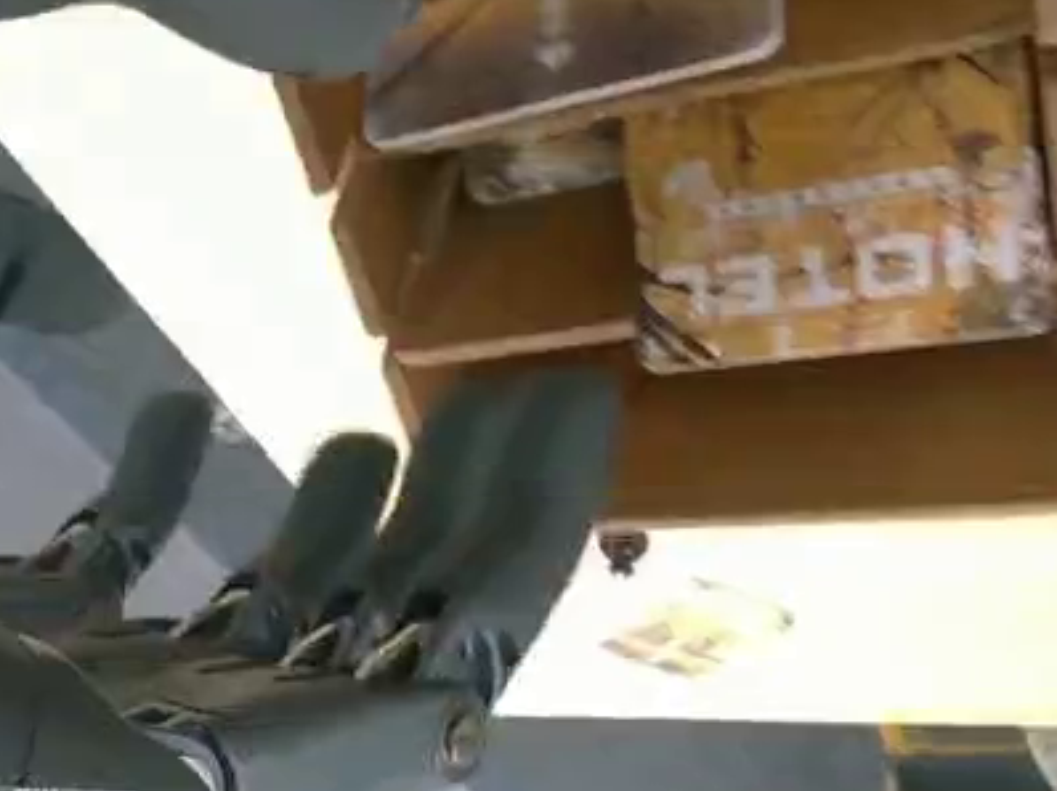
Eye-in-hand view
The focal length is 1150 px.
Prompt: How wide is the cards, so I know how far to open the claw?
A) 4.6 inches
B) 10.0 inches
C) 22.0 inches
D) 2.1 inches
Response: D

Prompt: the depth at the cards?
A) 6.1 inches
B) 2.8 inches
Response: A

